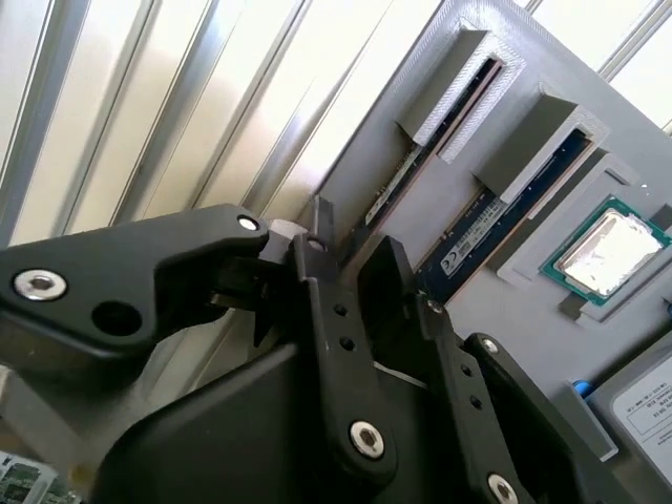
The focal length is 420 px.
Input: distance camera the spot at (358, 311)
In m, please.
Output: Seen from the camera, the spot at (358, 311) lies at a depth of 0.09 m.
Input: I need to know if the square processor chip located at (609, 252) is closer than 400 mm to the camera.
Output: Yes.
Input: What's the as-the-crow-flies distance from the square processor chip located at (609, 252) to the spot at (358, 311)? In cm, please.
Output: The spot at (358, 311) lies at a distance from the square processor chip located at (609, 252) of about 12 cm.
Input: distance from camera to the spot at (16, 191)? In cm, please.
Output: The z-distance from the camera to the spot at (16, 191) is 16 cm.
